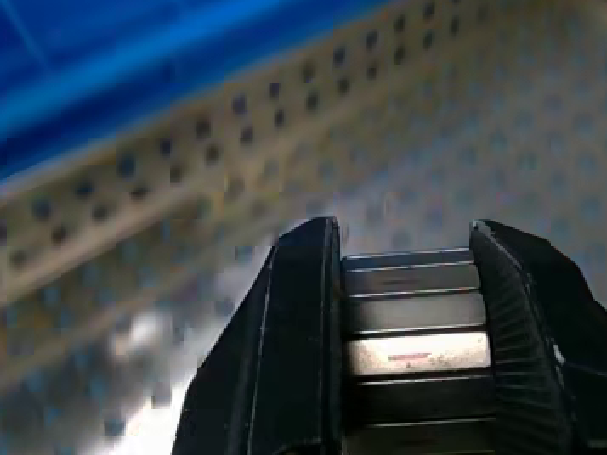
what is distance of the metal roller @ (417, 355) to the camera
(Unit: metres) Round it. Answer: 0.08 metres.
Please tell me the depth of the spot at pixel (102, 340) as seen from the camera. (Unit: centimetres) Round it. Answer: 20 centimetres.
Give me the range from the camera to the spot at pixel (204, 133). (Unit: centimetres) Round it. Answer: 23 centimetres.
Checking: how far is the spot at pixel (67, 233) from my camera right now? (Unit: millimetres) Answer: 216 millimetres.
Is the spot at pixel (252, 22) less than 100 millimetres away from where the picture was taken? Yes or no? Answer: No.
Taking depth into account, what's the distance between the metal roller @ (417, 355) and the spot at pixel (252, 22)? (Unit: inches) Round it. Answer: 7 inches.
